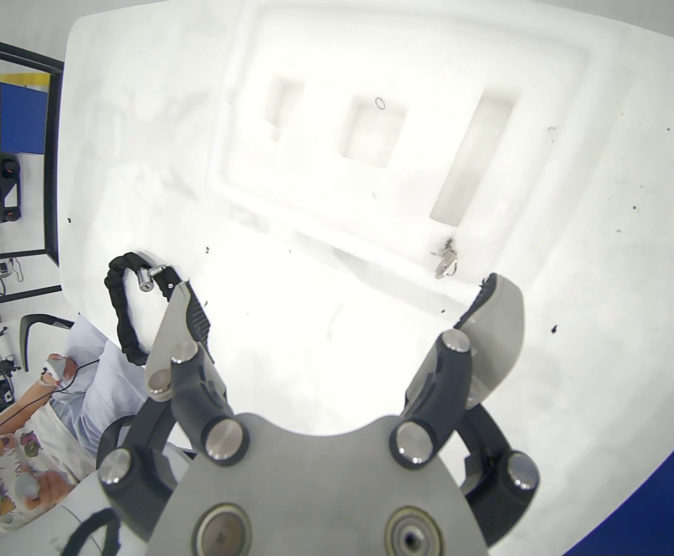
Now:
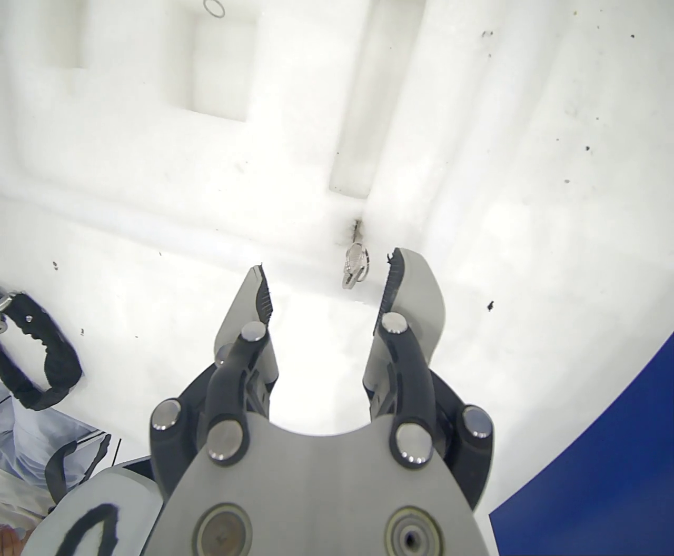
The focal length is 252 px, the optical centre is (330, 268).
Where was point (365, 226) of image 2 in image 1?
[455, 243]
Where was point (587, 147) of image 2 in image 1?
[634, 207]
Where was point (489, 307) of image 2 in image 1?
[553, 330]
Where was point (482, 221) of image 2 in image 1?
[547, 254]
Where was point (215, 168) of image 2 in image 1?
[358, 193]
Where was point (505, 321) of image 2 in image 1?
[565, 347]
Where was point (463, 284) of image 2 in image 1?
[529, 305]
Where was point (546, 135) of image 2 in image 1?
[599, 195]
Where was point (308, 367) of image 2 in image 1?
[380, 364]
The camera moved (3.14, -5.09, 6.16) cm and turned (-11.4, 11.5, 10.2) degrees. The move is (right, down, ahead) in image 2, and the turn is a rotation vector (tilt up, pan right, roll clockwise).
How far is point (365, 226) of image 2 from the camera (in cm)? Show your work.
Match in image 1: (455, 243)
Lens distortion: small
Corrected for the turn = (455, 243) rotated by (11.4, -11.5, -10.2) degrees = (391, 177)
Shift in y = 177 - 226 = -49 px
Pixels from centre = 177 - 268 = -91 px
Depth = (focal length * move down - pixels from centre * move ahead) / shift = (252 * (-5.09) - (-91) * 6.16) / (-49) = (-1282.68 - (-560.56)) / (-49) = -722.12 / (-49) = 14.7 cm
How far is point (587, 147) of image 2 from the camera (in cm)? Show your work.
Match in image 1: (634, 207)
Lens distortion: too large to triangulate
Depth ~ 13.2 cm
